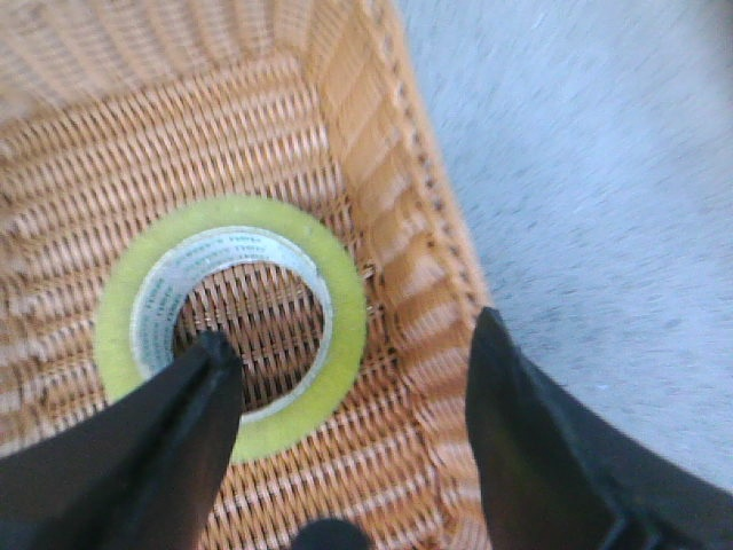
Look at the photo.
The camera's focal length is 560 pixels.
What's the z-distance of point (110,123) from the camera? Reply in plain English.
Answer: Looking through the camera, point (110,123) is about 30.6 centimeters away.
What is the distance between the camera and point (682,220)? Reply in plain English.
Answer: Seen from the camera, point (682,220) lies at a depth of 31.8 centimeters.
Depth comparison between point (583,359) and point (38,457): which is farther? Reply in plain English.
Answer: Measured from the camera, the farther of point (583,359) and point (38,457) is point (583,359).
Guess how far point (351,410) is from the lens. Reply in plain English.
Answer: The camera sees point (351,410) at a depth of 27.2 centimeters.
